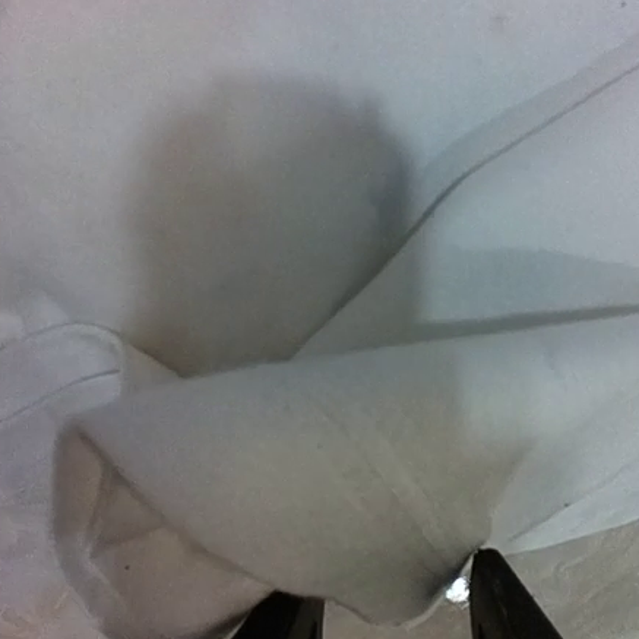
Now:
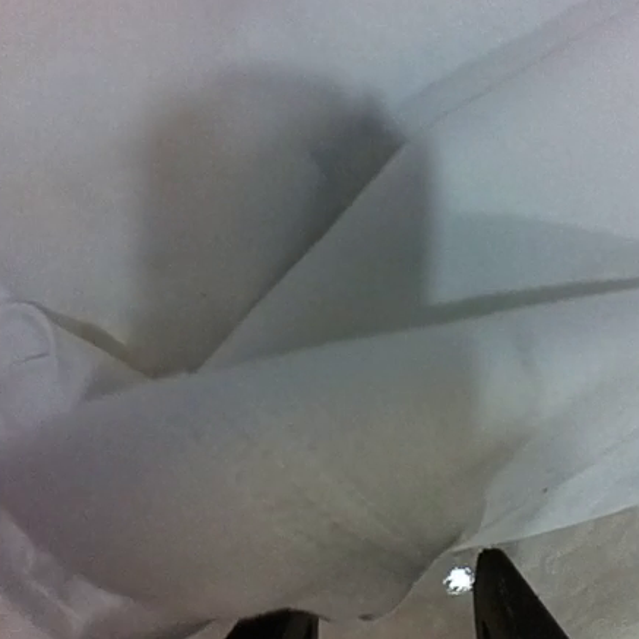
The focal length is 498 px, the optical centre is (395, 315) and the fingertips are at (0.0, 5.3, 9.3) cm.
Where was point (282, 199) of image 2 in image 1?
[341, 238]
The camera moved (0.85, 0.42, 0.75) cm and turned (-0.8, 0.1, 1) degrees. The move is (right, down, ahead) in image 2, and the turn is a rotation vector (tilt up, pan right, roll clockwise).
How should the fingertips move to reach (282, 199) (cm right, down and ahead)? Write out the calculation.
In image 1: (341, 238)
Lens distortion: small
With the camera's turn undone = (341, 238) rotated by (0.8, -0.1, -1) degrees = (339, 232)
Parallax in x = 339 − 282 = 57 px
Pixels from centre = 339 − 395 = -56 px
Depth = (focal length × move right − pixels from centre × move ahead) / parallax = (498 × 0.85 − (-56) × 0.75) / 57 = (423.3 − (-42)) / 57 = 465.3 / 57 = 8.2 cm
Right of the camera = (x − centre x) × depth / focal length = (282 − 395) × 8.2 / 498 = -1.9 cm
Down from the camera = (y − centre y) × depth / focal length = (199 − 315) × 8.2 / 498 = -1.9 cm
Offset = (right, down, depth) − fingertips = (-1.9, -1.9, 8.2) − (0.0, 5.3, 9.3) = (-1.9, -7.2, -1.1) cm
Between the fingers? no
